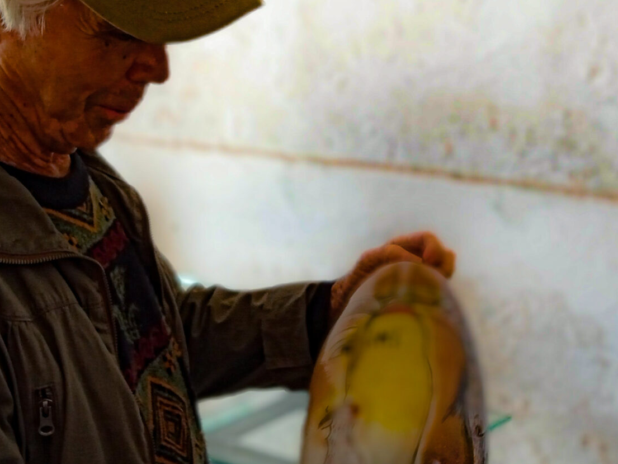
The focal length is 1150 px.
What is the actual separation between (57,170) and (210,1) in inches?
11.1

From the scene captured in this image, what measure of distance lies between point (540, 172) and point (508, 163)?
0.07 m

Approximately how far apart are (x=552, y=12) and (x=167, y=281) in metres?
0.97

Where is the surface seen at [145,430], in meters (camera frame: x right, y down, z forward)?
(-0.18, 0.21, 1.24)

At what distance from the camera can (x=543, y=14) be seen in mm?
2071

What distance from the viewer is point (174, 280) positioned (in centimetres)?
150

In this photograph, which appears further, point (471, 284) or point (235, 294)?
point (471, 284)

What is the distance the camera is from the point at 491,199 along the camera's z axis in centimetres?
221

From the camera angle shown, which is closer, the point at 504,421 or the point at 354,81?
the point at 504,421

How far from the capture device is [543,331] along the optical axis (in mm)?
2193

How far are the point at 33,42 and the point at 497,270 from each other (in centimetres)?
127

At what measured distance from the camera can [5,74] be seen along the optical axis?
46.9 inches

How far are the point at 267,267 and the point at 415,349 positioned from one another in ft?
4.40

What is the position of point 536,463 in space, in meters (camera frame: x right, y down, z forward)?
(0.44, 0.45, 2.26)

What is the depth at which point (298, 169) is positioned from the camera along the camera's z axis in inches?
98.2

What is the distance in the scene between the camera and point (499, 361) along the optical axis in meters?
2.27

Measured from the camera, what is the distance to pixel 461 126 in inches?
87.7

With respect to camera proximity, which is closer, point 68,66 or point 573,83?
point 68,66

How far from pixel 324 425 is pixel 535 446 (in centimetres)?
109

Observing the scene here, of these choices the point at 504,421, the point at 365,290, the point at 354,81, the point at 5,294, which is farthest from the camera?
the point at 354,81

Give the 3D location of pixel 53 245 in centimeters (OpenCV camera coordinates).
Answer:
(-26, 1, 118)

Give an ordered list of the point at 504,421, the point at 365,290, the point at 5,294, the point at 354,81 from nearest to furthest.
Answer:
the point at 5,294 < the point at 365,290 < the point at 504,421 < the point at 354,81

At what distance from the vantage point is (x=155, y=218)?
110 inches
